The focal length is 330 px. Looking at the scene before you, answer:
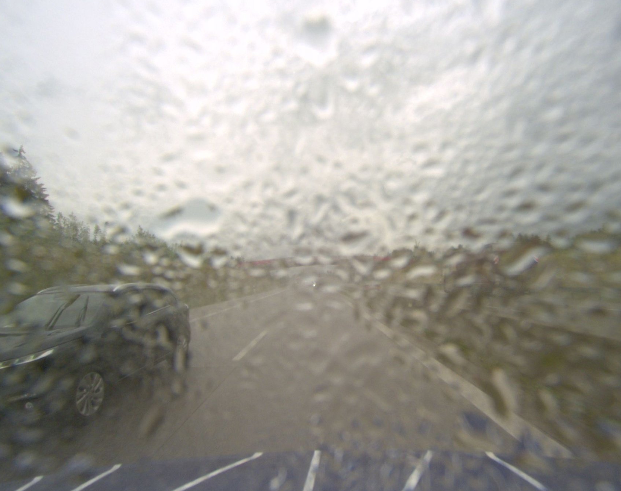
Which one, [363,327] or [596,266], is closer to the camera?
[363,327]

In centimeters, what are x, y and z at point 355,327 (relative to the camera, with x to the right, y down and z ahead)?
(148, 268, 1059)

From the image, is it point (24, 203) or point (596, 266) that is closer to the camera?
point (596, 266)

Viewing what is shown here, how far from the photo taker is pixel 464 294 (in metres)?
22.1

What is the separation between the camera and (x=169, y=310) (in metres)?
6.24

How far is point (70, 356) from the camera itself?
3.44m

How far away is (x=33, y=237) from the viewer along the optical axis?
24.0 meters

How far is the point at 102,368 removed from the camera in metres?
3.88

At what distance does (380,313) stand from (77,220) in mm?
29253

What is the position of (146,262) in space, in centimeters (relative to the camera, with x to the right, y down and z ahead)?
(-1639, 181, 3402)

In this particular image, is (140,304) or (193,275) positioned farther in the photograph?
(193,275)

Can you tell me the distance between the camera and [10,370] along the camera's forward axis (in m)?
3.22

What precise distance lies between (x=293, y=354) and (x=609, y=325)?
34.4 feet

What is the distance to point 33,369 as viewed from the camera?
10.7 ft

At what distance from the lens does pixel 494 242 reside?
55.8 feet

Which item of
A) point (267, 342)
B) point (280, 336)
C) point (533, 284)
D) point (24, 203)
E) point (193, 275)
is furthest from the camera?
point (24, 203)

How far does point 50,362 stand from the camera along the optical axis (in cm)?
330

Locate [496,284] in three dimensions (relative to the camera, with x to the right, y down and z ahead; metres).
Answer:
(10.23, 2.14, 17.95)

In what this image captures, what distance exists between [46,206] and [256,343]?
77087 mm

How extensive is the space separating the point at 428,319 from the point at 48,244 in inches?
1199

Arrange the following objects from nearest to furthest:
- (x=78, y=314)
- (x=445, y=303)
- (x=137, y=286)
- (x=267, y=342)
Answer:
(x=78, y=314), (x=267, y=342), (x=445, y=303), (x=137, y=286)

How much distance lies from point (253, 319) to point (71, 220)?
24.8 meters

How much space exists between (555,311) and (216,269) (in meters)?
50.2
